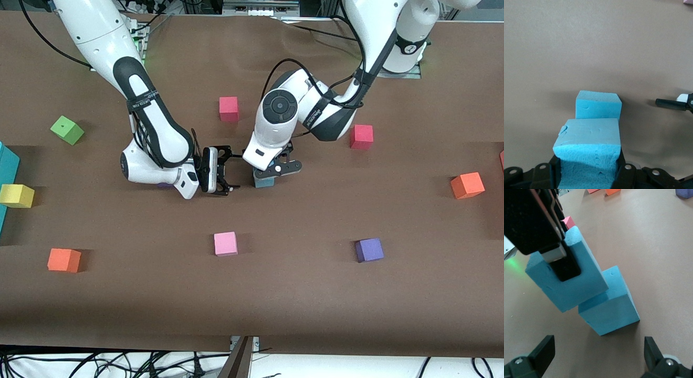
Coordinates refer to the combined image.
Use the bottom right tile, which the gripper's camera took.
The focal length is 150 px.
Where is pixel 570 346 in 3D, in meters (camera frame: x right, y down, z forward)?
(-0.042, 0.094, 0.227)

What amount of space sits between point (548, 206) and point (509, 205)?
31mm

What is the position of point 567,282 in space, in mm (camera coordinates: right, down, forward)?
(-30, -1, 153)

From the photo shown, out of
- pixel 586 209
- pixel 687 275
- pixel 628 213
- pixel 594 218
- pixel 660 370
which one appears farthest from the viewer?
pixel 586 209

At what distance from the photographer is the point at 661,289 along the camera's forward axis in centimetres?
22.5

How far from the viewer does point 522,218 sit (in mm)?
99

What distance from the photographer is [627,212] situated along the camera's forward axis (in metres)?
0.467

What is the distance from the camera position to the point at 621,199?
1.889ft

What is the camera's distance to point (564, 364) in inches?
8.33

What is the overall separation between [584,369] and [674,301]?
0.149 meters

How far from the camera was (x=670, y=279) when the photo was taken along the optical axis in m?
0.230

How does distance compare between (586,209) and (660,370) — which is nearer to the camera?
(660,370)

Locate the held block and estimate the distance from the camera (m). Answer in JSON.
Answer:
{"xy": [584, 282], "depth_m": 0.157}

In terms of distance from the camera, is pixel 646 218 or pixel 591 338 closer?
pixel 591 338

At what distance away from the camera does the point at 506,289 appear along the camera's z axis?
45.4 cm

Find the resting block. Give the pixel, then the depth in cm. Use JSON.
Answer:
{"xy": [611, 305], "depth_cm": 17.9}

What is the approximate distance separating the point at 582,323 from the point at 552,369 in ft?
0.243

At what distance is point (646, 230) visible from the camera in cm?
35.3

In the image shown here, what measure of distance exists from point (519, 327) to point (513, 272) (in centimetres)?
27.4
